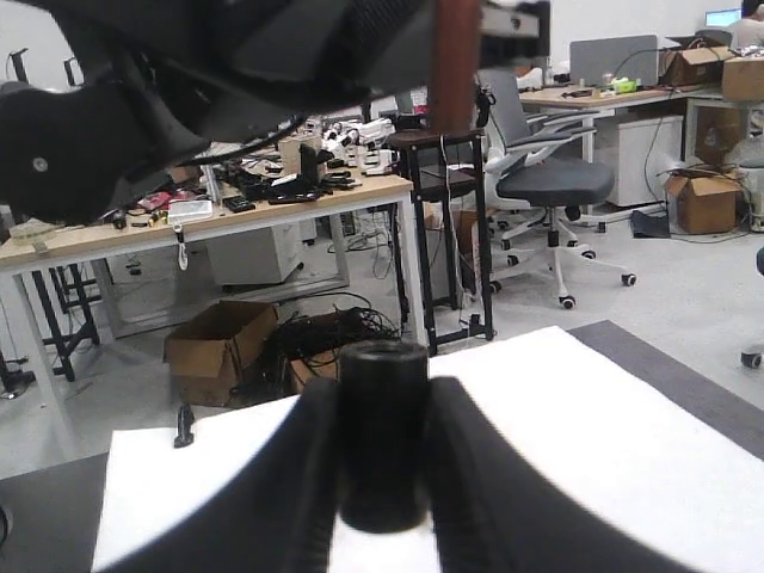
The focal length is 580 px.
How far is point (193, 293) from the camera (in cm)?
318.7
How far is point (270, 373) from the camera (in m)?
2.080
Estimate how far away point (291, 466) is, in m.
0.083
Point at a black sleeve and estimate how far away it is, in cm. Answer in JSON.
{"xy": [382, 412], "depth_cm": 10.7}
